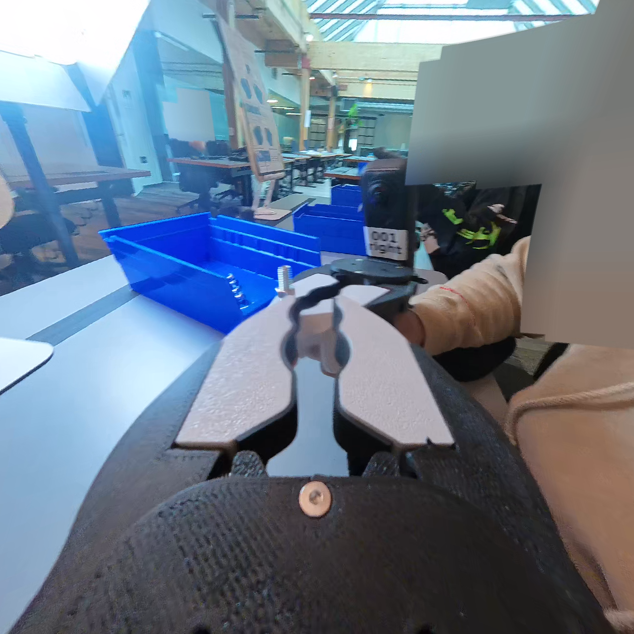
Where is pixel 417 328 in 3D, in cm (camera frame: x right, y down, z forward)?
(10.6, 1.2, 28.1)

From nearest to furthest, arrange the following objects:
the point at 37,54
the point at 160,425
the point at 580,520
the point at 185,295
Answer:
the point at 160,425 < the point at 580,520 < the point at 185,295 < the point at 37,54

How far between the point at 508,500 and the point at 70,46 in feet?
2.535

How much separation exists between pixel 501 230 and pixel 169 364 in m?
0.776

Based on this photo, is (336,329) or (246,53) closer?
(336,329)

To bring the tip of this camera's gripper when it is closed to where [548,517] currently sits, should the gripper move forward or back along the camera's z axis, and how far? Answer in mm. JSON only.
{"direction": "back", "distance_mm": 93}

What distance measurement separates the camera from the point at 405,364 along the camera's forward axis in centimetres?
8.6

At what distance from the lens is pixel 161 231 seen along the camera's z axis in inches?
19.78

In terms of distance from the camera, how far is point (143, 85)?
4676mm

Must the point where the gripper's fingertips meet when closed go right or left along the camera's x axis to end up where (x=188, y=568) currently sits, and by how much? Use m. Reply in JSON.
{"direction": "left", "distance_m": 0.020}

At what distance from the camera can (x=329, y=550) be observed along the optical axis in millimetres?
43

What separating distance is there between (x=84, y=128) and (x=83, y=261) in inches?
111.94

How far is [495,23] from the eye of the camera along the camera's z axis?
423.9 centimetres

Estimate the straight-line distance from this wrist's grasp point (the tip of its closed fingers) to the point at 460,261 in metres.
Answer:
0.777

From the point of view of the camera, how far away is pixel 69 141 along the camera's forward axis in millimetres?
3519

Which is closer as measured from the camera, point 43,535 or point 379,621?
point 379,621

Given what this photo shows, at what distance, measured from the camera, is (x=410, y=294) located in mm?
192

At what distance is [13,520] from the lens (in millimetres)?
190

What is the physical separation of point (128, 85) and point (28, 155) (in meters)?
6.047

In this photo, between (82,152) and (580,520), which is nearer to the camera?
(580,520)

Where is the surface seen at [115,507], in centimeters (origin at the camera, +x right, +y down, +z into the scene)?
(-3.9, 3.7, 5.2)

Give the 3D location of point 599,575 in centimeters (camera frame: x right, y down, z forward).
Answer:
(18.4, 16.8, 17.3)

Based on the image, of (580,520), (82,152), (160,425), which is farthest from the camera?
(82,152)

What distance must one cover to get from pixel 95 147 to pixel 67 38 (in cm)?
489.8

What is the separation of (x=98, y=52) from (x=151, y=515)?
68.8 cm

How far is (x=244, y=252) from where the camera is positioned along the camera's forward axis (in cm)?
55.4

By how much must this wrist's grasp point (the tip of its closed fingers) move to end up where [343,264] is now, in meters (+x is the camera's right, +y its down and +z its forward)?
(0.024, -0.039, 0.096)
